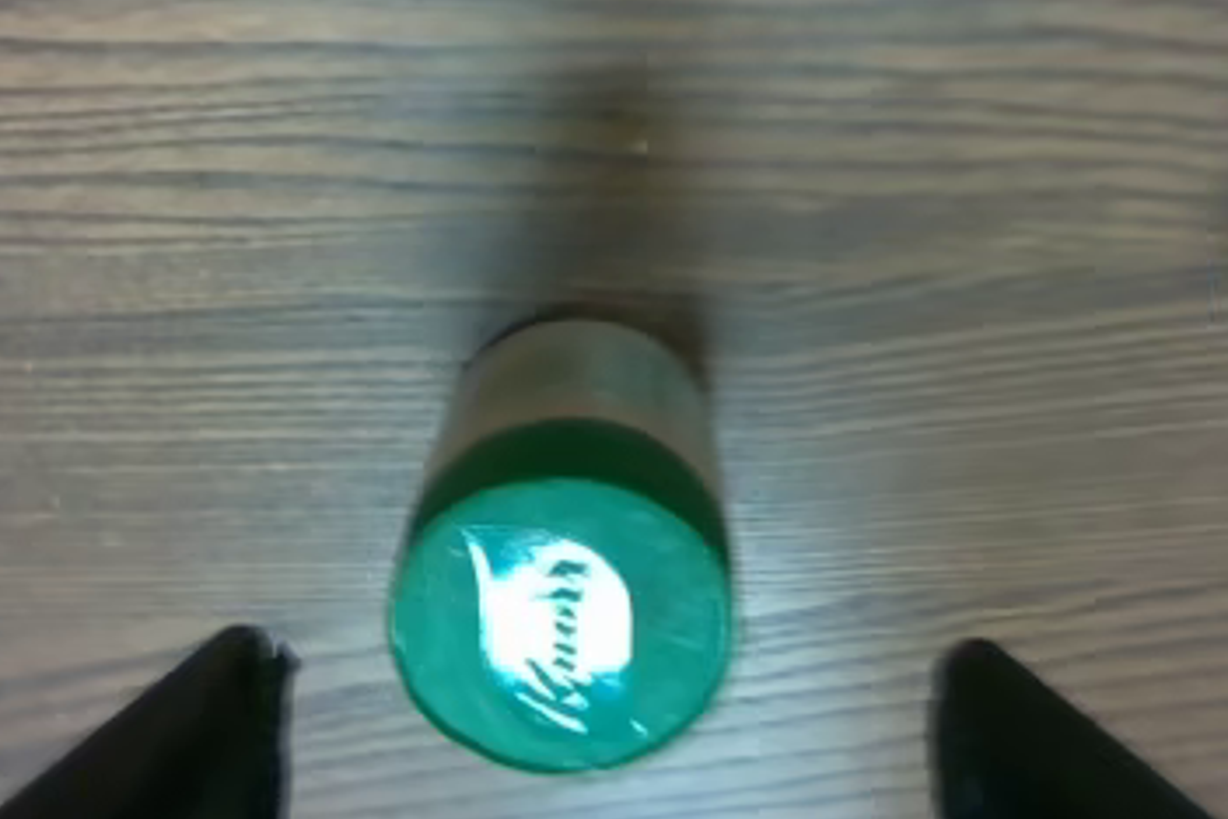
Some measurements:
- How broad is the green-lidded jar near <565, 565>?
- 5.5 cm
